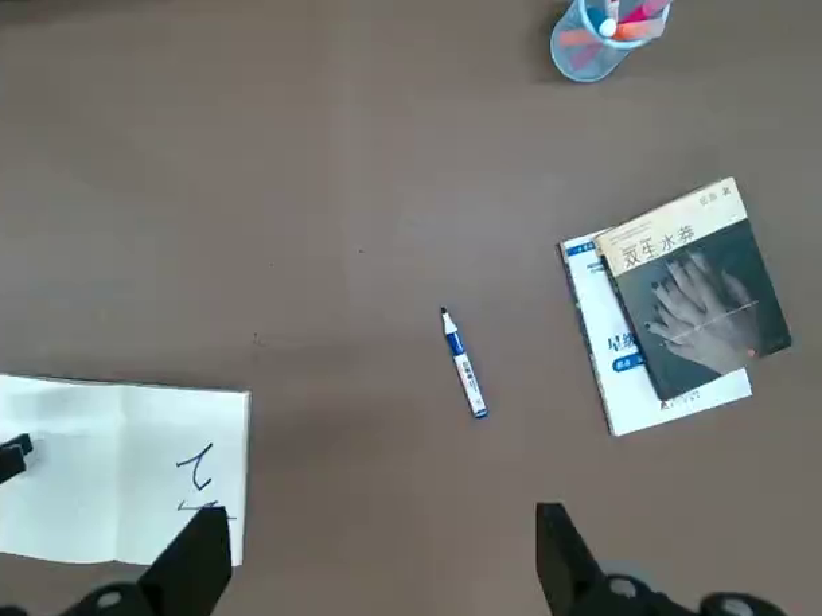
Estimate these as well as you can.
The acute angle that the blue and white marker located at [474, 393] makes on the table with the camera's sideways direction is 71 degrees.
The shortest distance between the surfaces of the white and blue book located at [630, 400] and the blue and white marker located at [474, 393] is 131 millimeters.
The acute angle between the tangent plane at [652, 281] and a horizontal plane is 4 degrees.
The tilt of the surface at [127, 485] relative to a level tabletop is 1 degree.
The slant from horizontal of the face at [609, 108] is 0 degrees.
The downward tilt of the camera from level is 88 degrees.
